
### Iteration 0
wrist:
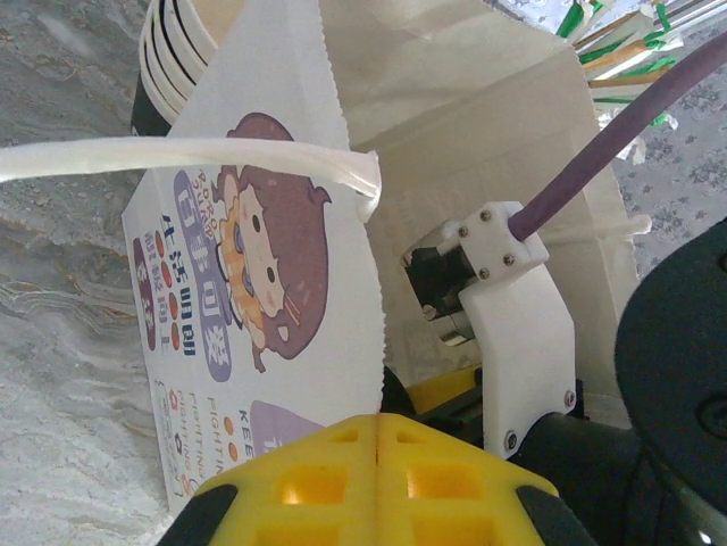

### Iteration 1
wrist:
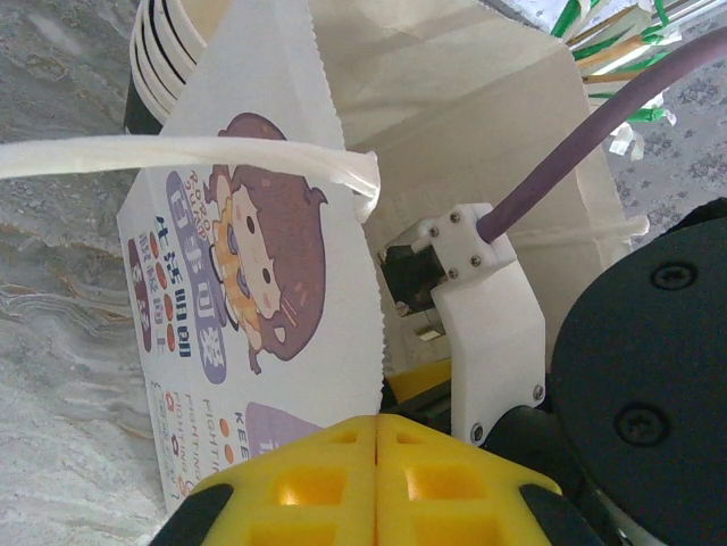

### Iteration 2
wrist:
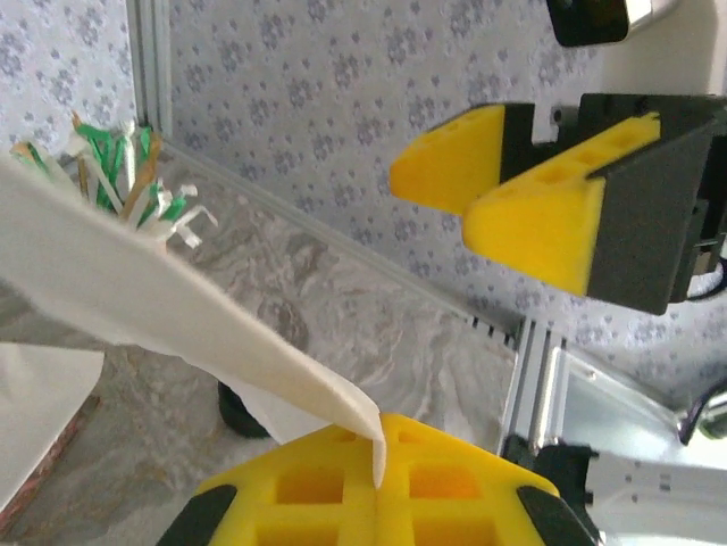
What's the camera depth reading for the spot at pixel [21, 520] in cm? 40.0
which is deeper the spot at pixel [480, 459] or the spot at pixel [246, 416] spot at pixel [246, 416]
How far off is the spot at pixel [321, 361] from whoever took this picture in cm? 58.7
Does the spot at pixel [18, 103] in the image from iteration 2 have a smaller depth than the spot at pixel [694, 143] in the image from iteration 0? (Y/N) Y
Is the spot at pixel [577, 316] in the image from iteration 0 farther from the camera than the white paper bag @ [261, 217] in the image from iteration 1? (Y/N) Y
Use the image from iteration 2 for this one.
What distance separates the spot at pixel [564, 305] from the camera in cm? 71.1
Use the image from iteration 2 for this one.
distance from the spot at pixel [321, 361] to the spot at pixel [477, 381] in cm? 23.1
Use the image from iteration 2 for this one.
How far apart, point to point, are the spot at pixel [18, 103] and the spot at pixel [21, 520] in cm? 47.7
